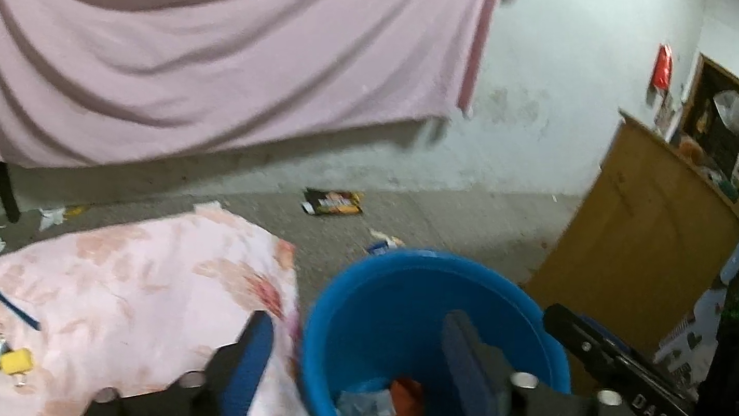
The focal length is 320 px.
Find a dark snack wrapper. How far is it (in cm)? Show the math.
Location: (333, 201)
Edges: (300, 202), (360, 202)
Span in pixels = 360 − 300 = 60 px
True span ≈ 22.3 cm
Depth = focal length × true span ÷ span in pixels = 320 × 22.3 ÷ 60 = 118.9 cm
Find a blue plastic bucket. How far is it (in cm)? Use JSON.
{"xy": [354, 300], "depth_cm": 32.5}
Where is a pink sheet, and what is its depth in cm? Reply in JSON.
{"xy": [230, 19], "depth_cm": 65.6}
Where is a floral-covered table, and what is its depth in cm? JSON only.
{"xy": [147, 279], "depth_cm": 20.9}
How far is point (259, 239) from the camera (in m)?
0.318
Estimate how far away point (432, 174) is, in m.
1.329
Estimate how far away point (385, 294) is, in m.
0.357
